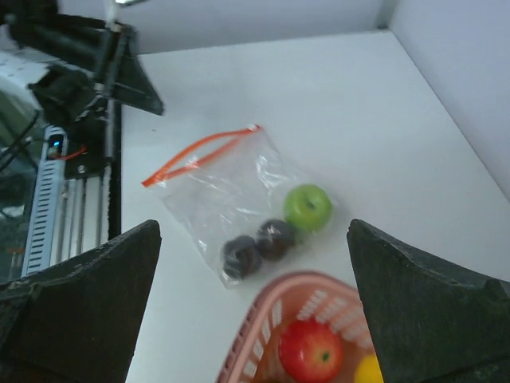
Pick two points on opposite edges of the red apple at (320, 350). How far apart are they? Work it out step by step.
Actual size: about 8.2 cm
Edges: (278, 350), (343, 350)
Apparent size = 343 - 278 = 65 px
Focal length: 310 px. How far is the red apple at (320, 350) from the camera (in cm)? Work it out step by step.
Distance = focal length * actual size / apparent size = 310 * 8.2 / 65 = 39.1 cm
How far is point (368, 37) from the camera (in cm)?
83.5
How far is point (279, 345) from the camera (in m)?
0.41
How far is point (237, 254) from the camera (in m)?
0.45
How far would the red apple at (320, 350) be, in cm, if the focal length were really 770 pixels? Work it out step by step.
Distance = focal length * actual size / apparent size = 770 * 8.2 / 65 = 97.1 cm
